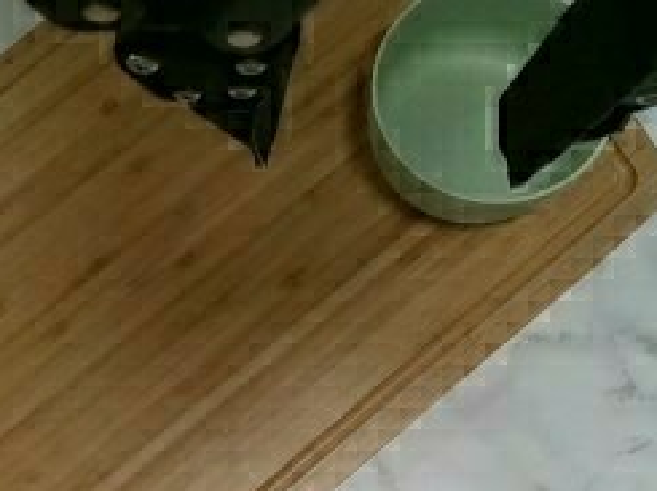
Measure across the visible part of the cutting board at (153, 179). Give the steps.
Actual size ≈ 29.3 cm
Edge pixels: (30, 36), (382, 445)
Size in pixels = √((382 - 30)² + (445 - 36)²) = 540 px
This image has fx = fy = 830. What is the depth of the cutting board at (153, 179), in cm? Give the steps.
Distance = focal length · actual size / size in pixels = 830 · 29.3 / 540 = 45.0 cm
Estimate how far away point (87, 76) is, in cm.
45.5
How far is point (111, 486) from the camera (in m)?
0.41
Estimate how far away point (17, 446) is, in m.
0.42
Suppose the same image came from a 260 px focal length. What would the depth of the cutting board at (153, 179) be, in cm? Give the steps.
Distance = focal length · actual size / size in pixels = 260 · 29.3 / 540 = 14.1 cm
